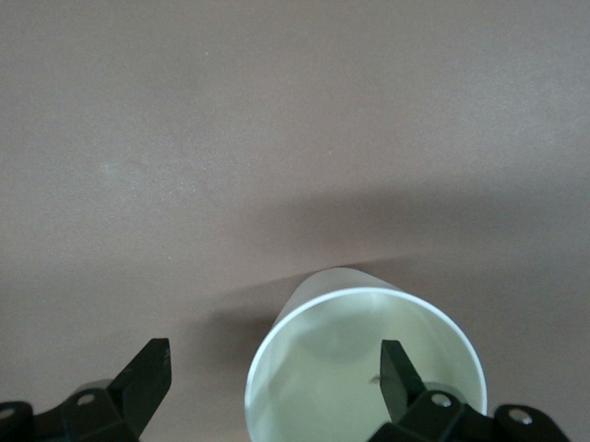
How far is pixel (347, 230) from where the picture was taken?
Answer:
19.2 cm
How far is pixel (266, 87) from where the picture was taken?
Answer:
18.6 cm
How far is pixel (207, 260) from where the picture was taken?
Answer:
19.3 cm
